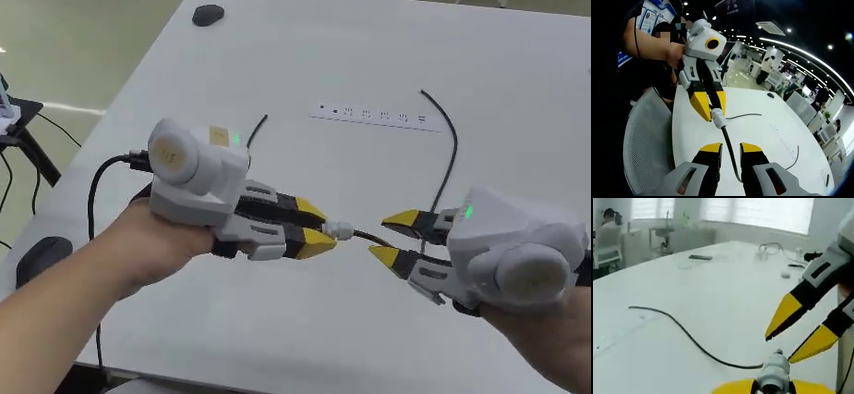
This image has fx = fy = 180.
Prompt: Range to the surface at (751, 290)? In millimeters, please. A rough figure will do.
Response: 827 millimetres.

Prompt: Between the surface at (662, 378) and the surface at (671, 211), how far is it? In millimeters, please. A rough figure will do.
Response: 3626 millimetres.

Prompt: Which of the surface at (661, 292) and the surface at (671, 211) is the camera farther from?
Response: The surface at (671, 211).

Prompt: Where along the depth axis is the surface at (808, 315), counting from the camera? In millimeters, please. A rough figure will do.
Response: 640 millimetres.

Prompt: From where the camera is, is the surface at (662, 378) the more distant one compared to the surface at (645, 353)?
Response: No.

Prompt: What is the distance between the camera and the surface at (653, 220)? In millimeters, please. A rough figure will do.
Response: 3700 millimetres.

